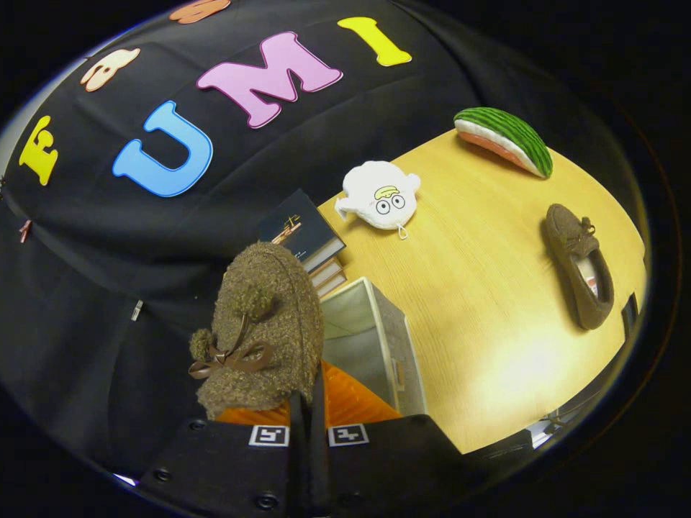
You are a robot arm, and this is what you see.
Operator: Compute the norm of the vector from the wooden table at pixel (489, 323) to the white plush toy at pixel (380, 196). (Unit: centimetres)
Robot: 34 centimeters
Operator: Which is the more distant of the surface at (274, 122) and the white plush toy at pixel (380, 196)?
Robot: The surface at (274, 122)
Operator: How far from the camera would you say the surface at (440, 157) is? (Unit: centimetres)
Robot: 58 centimeters
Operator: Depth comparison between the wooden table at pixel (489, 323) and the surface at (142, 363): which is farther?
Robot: The surface at (142, 363)
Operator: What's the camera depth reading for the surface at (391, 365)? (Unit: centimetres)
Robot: 20 centimeters
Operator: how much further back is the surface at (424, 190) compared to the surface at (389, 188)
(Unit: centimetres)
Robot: 8 centimeters
